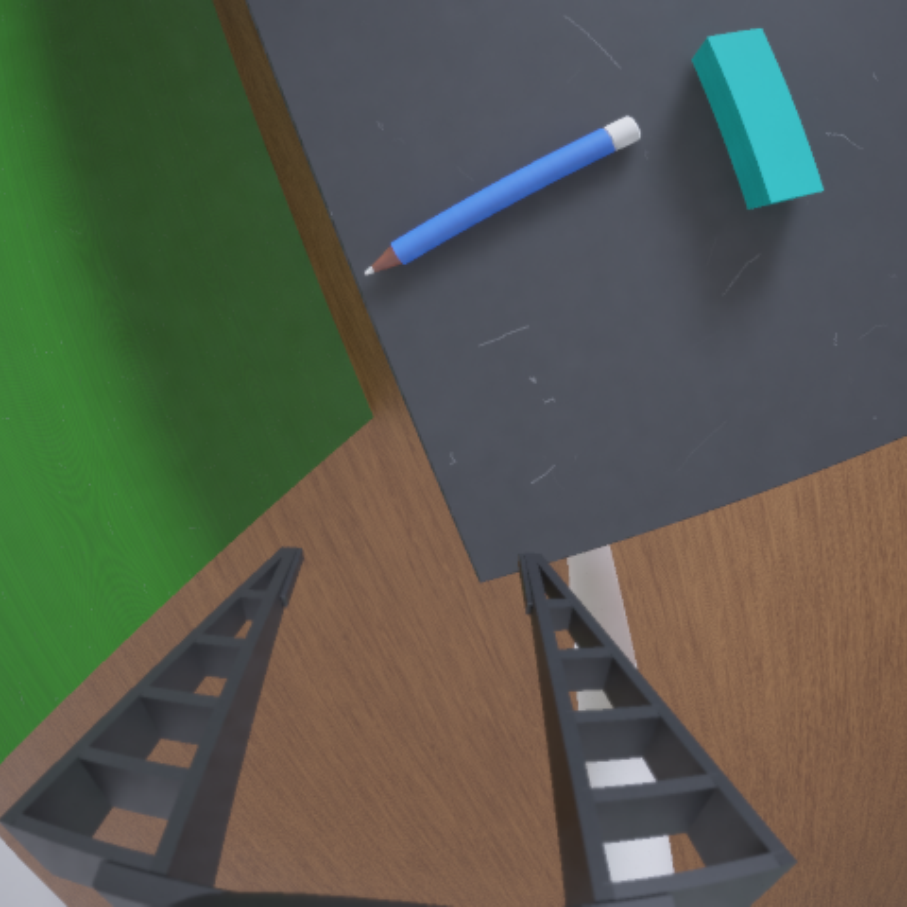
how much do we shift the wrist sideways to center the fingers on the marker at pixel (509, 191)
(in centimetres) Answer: Right by 3.8 centimetres.
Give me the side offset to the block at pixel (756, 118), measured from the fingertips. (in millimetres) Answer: Right by 141 millimetres.
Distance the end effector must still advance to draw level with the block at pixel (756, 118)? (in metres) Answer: 0.100 metres.
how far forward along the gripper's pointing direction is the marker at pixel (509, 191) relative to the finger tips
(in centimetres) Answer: 12.6 centimetres.
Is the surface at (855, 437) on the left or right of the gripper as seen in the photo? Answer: Right.
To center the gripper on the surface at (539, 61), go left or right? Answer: Right.
